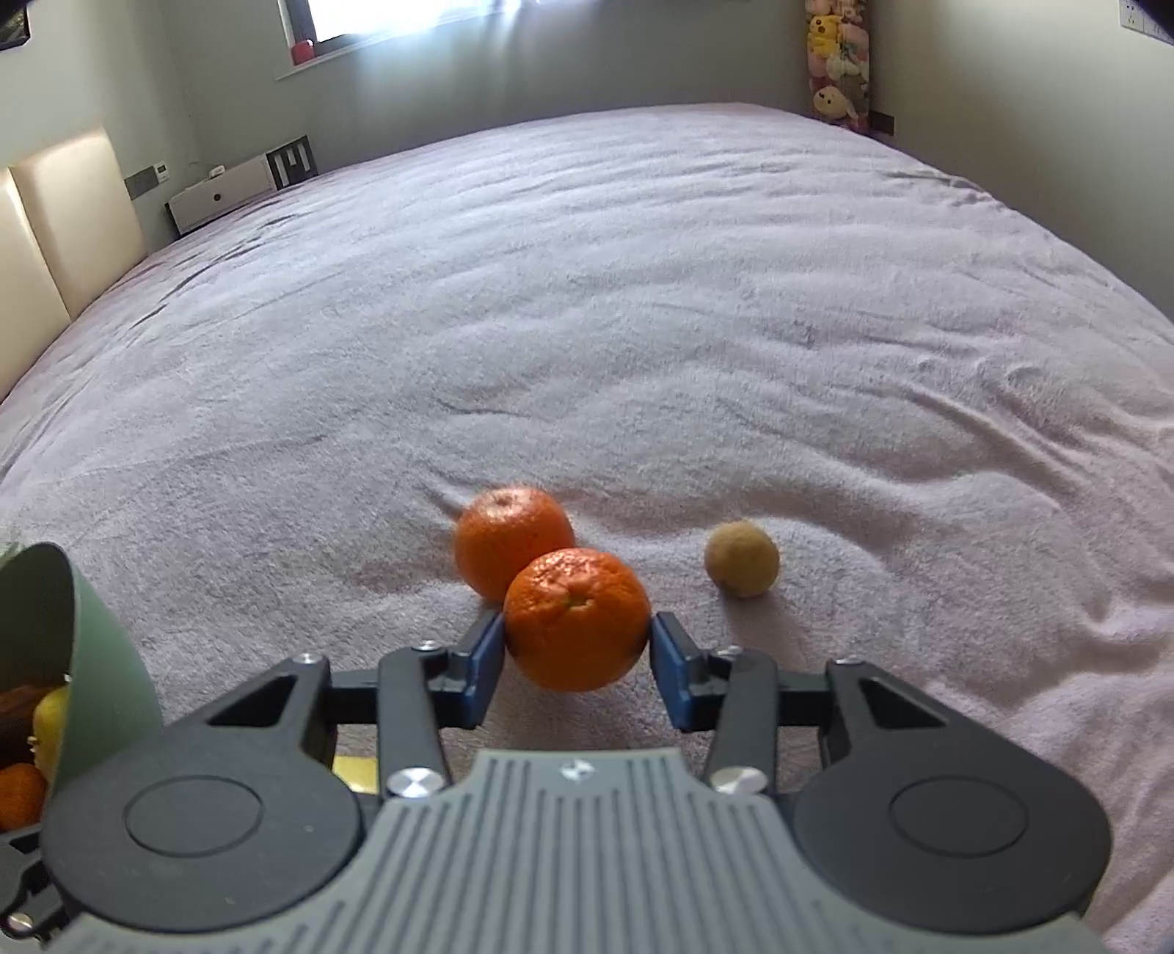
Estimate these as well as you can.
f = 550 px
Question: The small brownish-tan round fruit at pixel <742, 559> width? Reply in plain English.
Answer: The width of the small brownish-tan round fruit at pixel <742, 559> is 2.9 cm.

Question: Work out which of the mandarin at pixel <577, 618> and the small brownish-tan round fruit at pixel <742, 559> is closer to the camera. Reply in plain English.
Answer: Comparing how far the mandarin at pixel <577, 618> and the small brownish-tan round fruit at pixel <742, 559> are from the camera, the nearer is the mandarin.

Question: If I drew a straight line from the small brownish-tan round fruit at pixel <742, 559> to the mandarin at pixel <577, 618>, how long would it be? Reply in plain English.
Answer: The small brownish-tan round fruit at pixel <742, 559> and the mandarin at pixel <577, 618> are 8.6 cm apart.

